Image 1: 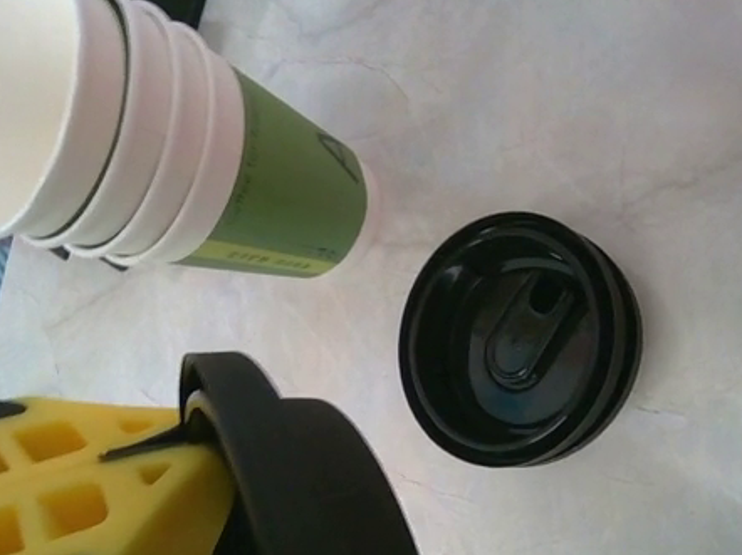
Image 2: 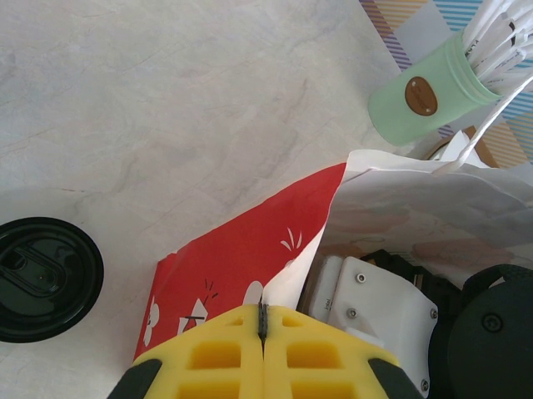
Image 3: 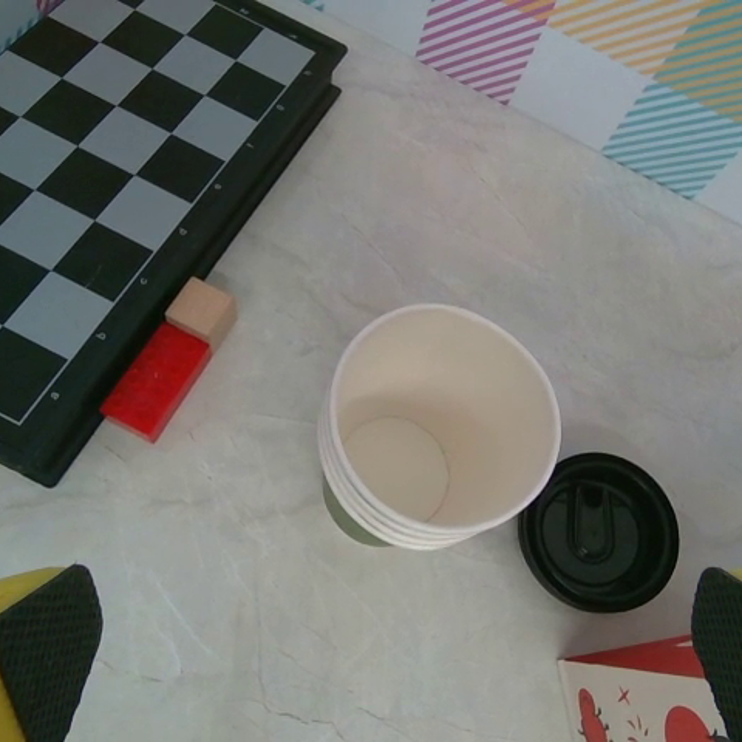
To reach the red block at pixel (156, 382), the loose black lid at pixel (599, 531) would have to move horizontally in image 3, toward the left.
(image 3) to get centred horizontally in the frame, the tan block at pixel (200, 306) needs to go right.
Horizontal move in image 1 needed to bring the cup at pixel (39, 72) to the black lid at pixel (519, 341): right.
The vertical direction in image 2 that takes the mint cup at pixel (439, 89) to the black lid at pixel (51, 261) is down.
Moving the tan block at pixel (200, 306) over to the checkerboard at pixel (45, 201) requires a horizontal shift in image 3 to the left.
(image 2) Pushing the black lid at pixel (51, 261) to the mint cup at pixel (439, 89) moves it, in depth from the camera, farther
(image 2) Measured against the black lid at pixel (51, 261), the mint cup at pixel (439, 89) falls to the right in the image.
